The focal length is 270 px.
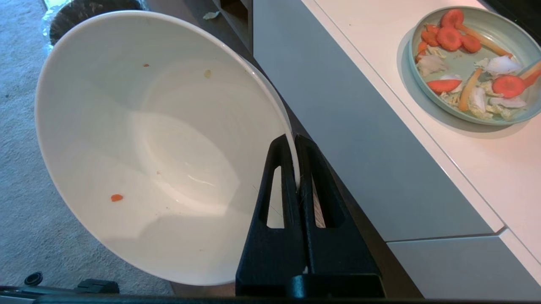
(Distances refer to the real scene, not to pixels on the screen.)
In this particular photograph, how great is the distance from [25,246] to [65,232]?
3.53 inches

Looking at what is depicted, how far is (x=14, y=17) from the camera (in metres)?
0.888

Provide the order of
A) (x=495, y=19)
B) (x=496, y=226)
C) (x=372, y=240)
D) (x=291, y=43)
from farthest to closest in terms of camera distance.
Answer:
(x=372, y=240)
(x=291, y=43)
(x=495, y=19)
(x=496, y=226)

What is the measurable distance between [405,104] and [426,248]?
0.266 meters

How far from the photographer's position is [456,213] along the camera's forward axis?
0.357 metres

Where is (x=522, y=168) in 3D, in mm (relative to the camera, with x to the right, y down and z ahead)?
(320, 19, 343)

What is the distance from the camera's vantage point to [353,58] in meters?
0.396

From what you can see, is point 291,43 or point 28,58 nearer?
point 291,43

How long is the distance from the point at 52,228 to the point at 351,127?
753 mm

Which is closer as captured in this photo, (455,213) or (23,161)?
(455,213)

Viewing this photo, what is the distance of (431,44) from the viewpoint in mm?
401

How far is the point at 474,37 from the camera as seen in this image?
40.0cm

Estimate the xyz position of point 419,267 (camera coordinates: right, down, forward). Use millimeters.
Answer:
(290, 221, 526)

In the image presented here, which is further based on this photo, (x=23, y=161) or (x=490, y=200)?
(x=23, y=161)

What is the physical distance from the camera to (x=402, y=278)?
698 mm

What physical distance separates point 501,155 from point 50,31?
784 mm

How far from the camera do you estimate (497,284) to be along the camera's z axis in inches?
14.00

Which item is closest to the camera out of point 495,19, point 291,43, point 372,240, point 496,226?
point 496,226

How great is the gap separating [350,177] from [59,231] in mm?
721

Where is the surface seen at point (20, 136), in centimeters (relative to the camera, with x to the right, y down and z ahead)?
(-69.5, -4.8, 75.1)

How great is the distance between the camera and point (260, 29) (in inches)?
24.76

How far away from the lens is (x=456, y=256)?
1.324 ft

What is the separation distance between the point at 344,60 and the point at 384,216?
327 millimetres
